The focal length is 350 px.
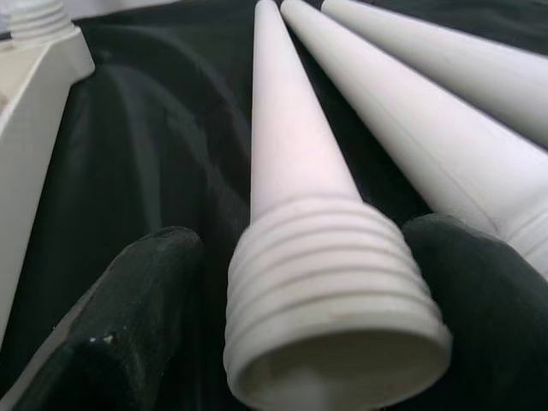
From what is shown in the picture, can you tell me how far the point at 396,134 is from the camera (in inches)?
5.25

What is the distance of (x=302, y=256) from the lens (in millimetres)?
64

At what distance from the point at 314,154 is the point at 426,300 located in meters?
0.051

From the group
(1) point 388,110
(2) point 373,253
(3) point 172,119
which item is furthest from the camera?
(3) point 172,119

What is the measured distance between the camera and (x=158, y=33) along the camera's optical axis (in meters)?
0.338

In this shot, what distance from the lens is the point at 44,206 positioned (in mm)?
161

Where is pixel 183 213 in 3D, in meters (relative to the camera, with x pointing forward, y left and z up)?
(0.141, 0.037, -0.006)

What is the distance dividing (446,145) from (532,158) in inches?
0.94

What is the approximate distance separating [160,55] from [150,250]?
264 millimetres

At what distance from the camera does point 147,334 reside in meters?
0.062

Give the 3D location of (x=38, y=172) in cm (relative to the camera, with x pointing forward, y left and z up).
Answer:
(17.0, 11.7, 1.3)

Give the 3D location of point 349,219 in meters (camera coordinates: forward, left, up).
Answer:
(0.071, -0.015, -0.004)

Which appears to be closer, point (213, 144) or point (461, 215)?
point (461, 215)

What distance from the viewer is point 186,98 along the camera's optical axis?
223 millimetres

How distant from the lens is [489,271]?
65mm

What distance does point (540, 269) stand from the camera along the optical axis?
0.237ft

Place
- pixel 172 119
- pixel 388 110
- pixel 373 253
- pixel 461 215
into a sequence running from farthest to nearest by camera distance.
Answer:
pixel 172 119
pixel 388 110
pixel 461 215
pixel 373 253

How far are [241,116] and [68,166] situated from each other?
3.80 inches

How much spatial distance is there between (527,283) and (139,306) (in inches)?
2.65

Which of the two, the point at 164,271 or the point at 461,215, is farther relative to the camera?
the point at 461,215

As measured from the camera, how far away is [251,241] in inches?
2.95

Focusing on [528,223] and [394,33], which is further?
[394,33]

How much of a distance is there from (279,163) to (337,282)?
48mm
